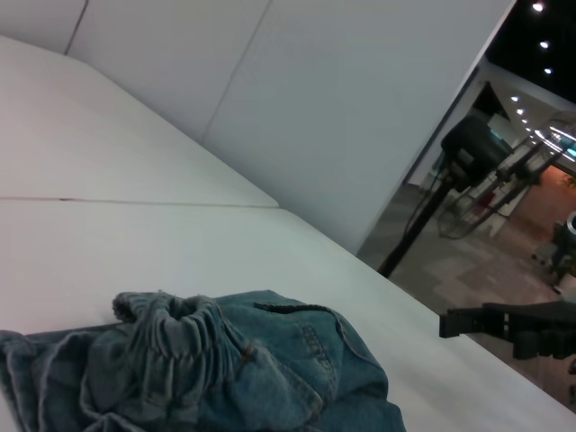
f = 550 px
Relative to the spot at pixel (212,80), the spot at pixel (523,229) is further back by 3.6 meters.
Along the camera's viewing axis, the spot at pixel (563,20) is 5.4 meters out.
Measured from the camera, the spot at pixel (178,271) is 0.5 meters away.
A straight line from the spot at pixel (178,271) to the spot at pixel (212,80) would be 0.6 meters long.
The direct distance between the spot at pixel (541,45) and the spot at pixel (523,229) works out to 2.1 meters.
